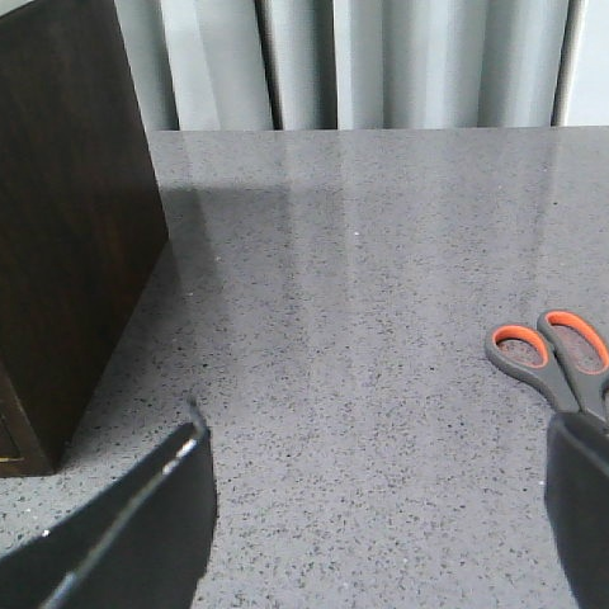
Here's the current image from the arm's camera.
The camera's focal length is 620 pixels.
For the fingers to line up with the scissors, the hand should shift 118mm to the right.
